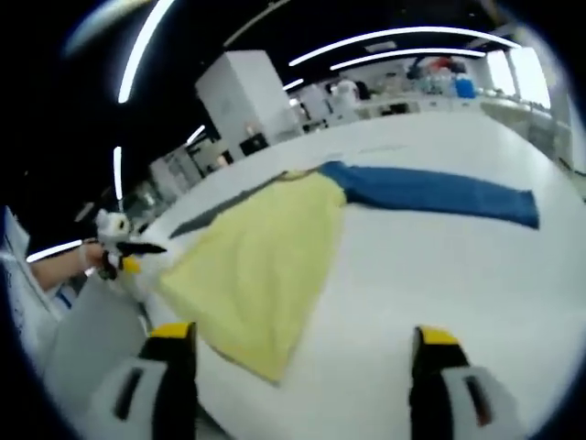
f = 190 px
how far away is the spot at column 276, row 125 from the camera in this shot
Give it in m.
about 2.735 metres
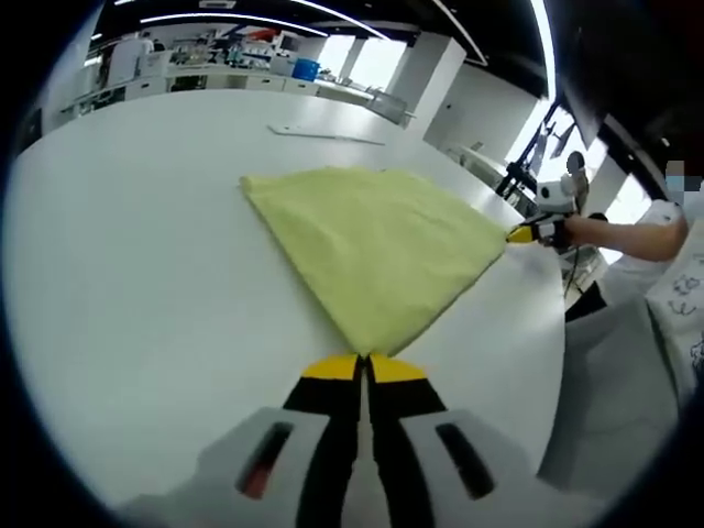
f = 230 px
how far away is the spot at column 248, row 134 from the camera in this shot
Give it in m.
about 0.316 metres
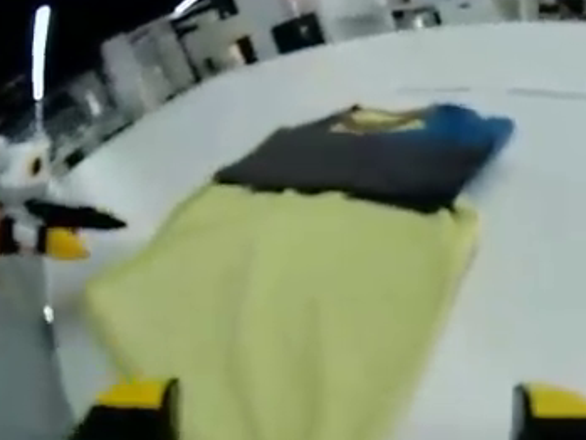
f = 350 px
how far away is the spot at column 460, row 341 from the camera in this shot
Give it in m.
about 0.157 metres
